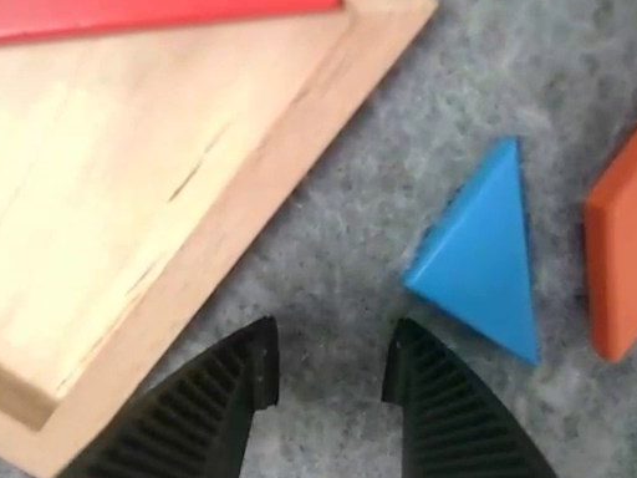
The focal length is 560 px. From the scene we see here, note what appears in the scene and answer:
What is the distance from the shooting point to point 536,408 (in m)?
0.129

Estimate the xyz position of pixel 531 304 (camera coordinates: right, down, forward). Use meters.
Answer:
(0.043, 0.013, 0.113)

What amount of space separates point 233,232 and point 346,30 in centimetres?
4.2

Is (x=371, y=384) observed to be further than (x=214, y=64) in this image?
Yes

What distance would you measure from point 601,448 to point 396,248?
2.86 inches

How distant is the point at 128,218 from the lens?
10.9cm

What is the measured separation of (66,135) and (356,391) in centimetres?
7.9

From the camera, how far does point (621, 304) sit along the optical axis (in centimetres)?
11.3

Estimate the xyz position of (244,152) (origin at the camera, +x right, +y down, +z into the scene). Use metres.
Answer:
(-0.014, -0.016, 0.107)

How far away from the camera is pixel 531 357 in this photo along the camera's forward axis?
11.6 centimetres

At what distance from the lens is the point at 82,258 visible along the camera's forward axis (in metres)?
0.110

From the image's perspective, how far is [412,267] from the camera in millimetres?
111

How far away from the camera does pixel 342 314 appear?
0.119 meters

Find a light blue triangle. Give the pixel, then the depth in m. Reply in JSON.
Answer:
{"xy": [480, 257], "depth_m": 0.109}

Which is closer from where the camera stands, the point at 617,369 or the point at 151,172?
the point at 151,172

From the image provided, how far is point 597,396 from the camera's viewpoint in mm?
130

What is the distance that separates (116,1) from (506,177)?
7.5 cm
